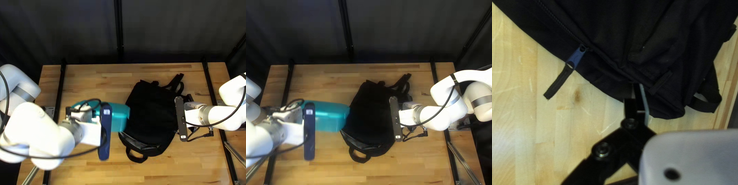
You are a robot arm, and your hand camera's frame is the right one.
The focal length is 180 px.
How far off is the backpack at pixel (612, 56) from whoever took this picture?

249 mm

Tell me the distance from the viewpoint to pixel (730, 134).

77 mm

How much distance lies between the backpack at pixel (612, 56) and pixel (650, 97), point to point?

109 mm

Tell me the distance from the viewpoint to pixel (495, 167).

277 mm

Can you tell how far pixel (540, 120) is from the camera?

286 mm

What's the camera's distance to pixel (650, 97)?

315 mm

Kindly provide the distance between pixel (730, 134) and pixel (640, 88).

66 mm

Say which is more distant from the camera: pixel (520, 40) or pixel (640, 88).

pixel (520, 40)

